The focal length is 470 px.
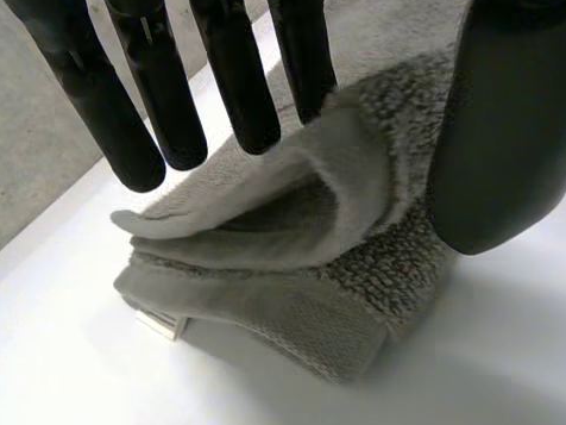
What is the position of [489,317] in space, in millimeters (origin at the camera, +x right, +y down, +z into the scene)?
(88, 45, 198)

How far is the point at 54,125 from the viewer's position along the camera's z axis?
62.1 centimetres

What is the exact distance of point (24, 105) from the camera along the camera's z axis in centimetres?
59.8

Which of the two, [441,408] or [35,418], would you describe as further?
[35,418]

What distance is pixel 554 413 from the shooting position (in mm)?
162

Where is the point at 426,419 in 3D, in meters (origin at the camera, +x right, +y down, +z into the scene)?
(0.056, 0.080, 0.181)

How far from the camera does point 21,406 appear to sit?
0.304 meters

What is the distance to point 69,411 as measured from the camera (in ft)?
0.917

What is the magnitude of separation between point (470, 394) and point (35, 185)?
23.68 inches

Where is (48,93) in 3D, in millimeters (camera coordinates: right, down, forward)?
(-311, -157, 613)

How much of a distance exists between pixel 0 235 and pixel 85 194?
0.481ft

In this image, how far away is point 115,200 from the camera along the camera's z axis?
47.5cm

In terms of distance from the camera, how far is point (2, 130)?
58.8 cm

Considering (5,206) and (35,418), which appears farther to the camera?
(5,206)

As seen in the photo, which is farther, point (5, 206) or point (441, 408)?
point (5, 206)

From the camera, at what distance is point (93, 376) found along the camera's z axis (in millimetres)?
292

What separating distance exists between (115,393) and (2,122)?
463 mm

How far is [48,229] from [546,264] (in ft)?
1.650

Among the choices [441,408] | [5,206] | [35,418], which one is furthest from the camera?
[5,206]

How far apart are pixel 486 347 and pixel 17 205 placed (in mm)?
602

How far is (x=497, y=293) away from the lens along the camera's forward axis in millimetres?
204

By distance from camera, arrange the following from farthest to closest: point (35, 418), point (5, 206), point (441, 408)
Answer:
point (5, 206) > point (35, 418) > point (441, 408)
